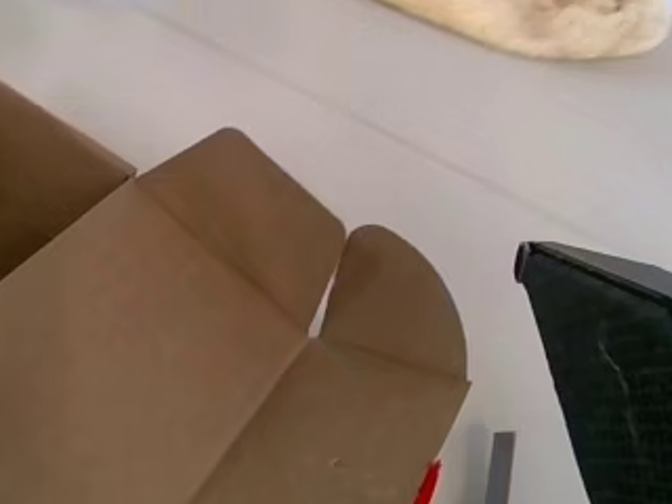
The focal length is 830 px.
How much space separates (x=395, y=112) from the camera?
501 mm

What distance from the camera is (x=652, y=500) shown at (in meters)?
0.079

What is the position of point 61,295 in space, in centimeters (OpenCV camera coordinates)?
(-8.8, 1.4, 25.8)

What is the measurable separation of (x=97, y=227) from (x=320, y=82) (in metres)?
0.252

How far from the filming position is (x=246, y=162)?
0.290 metres

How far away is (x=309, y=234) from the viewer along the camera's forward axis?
0.969 feet

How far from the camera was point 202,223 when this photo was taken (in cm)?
29.6

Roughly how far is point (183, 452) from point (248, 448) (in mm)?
23

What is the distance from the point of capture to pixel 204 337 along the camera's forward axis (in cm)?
27.7

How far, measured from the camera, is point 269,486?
25.7 centimetres

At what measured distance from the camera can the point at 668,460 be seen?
7.7 cm

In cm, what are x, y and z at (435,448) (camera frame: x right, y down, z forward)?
(3.1, 6.4, 28.0)

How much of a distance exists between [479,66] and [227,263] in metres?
0.332

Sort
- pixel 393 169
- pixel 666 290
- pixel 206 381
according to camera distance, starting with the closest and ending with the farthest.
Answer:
1. pixel 666 290
2. pixel 206 381
3. pixel 393 169

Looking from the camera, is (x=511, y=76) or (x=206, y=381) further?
(x=511, y=76)

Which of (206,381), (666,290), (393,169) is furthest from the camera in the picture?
(393,169)

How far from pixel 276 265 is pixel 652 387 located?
0.224 metres

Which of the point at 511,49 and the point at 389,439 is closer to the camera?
the point at 389,439

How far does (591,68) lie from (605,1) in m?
0.053

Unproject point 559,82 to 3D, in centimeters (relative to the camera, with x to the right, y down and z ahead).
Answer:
(15.0, -11.5, 58.4)

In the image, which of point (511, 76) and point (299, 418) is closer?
point (299, 418)

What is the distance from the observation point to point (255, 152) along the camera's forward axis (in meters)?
0.289

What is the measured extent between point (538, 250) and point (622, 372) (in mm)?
24
